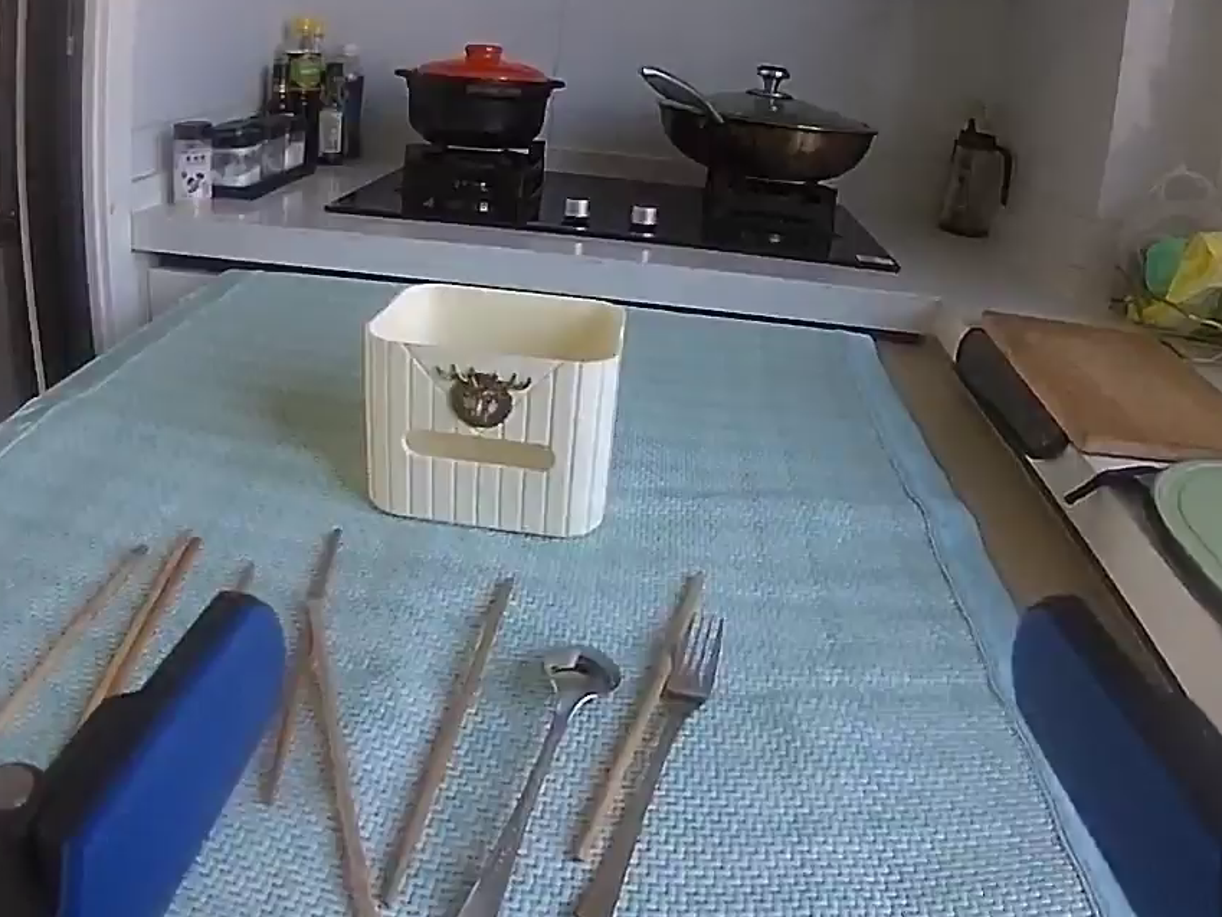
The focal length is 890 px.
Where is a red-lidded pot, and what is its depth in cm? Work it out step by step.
Pixel: (487, 102)
Endpoints: (408, 96), (547, 96)
Apparent span = 547 - 408 = 139 px
Actual span ≈ 20.1 cm
Depth = focal length × actual span / apparent span = 890 × 20.1 / 139 = 128.7 cm
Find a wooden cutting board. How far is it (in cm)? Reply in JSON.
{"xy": [1110, 387], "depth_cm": 69.4}
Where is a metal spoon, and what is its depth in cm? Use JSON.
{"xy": [583, 674], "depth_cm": 42.8}
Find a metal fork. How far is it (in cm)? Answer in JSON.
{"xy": [695, 661], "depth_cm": 45.5}
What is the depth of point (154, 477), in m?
0.557
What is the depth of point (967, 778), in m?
0.380
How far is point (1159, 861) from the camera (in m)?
0.067
